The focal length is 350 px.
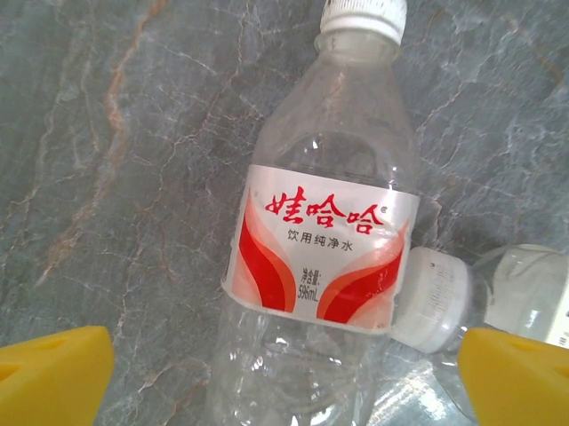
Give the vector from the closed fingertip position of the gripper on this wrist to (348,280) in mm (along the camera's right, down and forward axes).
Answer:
(21, -13, 19)

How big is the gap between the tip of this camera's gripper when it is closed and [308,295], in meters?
0.024

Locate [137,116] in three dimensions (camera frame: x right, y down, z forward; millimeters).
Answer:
(-73, -50, 177)

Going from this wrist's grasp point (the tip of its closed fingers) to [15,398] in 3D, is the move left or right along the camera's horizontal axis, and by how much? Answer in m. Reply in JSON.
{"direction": "left", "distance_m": 0.049}

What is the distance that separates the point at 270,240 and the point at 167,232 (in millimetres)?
83

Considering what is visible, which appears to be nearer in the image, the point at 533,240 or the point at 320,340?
the point at 320,340

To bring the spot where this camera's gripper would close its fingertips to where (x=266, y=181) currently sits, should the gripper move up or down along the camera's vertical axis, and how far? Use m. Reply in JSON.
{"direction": "up", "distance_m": 0.045}

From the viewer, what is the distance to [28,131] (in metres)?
0.182

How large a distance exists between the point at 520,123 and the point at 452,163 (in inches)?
1.40

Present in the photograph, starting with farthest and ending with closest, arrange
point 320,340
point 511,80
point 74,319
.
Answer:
1. point 74,319
2. point 511,80
3. point 320,340

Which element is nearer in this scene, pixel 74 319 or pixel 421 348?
pixel 421 348

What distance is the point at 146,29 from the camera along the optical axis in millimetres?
175

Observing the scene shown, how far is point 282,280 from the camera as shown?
115 millimetres

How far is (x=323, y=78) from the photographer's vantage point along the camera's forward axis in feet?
0.418

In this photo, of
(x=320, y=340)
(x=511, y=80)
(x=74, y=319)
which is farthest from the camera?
(x=74, y=319)

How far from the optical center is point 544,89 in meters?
0.160

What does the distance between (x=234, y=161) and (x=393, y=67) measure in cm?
8.8

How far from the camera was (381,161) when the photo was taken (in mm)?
116

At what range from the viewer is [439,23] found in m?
0.163

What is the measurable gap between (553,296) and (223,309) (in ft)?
0.443

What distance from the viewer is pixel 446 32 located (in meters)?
0.163

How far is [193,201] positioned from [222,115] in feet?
0.147

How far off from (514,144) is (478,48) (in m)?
0.048

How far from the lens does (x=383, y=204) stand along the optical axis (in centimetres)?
11.1

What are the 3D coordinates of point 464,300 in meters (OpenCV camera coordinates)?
(0.067, 0.031, 0.126)

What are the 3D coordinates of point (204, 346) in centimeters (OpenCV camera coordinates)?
(-3.9, 6.8, 17.8)
